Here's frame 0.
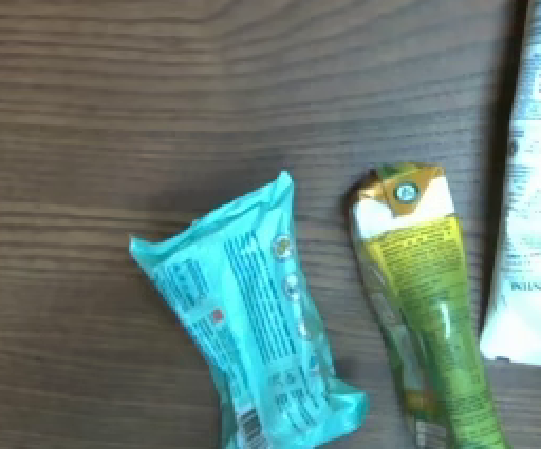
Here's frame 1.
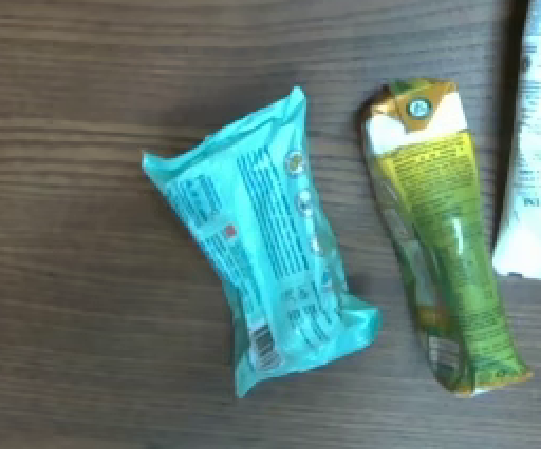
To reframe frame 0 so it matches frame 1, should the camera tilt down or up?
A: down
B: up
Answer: A
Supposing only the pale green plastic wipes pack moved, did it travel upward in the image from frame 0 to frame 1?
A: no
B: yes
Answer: B
